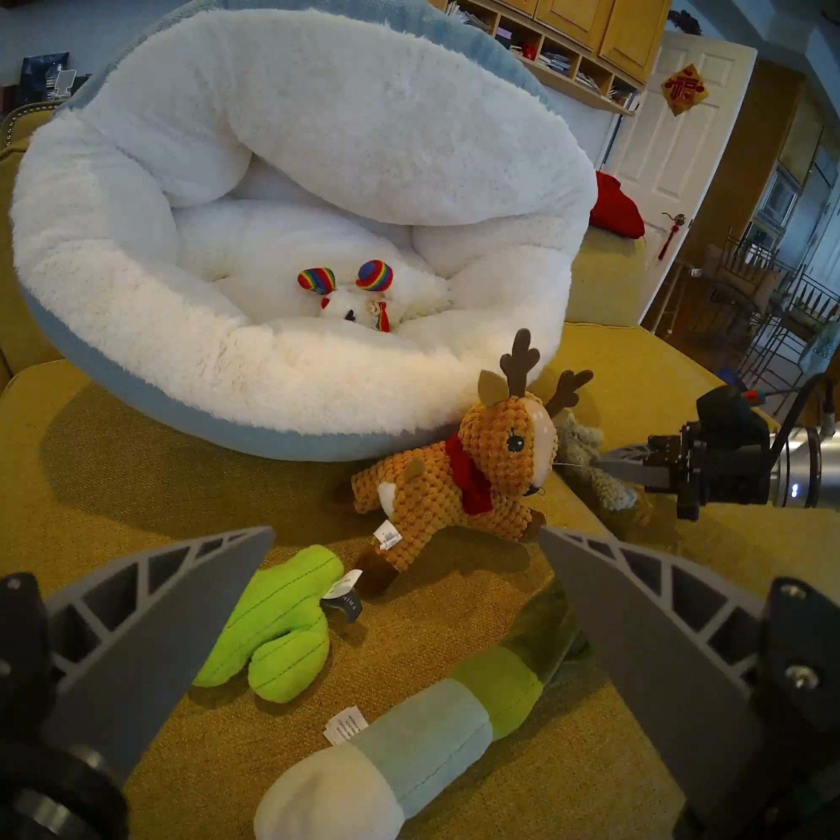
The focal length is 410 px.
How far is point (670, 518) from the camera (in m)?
0.420
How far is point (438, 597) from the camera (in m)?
0.273
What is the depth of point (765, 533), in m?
0.420
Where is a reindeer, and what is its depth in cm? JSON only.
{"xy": [468, 479], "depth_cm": 27.9}
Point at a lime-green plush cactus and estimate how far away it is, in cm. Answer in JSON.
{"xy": [276, 628], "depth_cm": 21.1}
